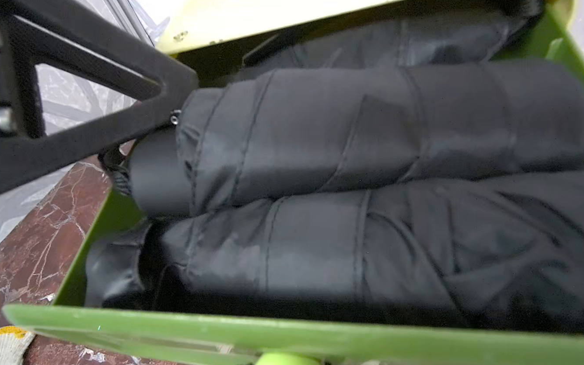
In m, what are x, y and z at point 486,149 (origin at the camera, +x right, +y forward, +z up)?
(0.060, 0.093, 0.009)

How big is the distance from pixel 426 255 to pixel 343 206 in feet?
0.086

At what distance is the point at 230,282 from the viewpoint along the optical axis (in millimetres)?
92

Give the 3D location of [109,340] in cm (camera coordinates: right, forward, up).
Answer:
(-6.6, 10.0, -5.3)

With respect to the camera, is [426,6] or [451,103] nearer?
[451,103]

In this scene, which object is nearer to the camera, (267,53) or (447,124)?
(447,124)

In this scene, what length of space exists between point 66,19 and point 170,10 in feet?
2.041

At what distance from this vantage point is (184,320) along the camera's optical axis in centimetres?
7.3

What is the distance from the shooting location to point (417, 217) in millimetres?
83

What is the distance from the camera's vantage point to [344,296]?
0.261ft

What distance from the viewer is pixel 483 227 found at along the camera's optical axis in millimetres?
77

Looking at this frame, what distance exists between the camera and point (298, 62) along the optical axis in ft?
0.467

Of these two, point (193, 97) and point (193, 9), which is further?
point (193, 9)

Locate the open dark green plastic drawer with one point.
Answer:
(421, 354)

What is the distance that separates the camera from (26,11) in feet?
0.294

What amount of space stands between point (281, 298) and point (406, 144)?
0.191 ft

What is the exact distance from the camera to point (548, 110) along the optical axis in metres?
0.095

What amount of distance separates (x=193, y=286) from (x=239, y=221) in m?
0.026
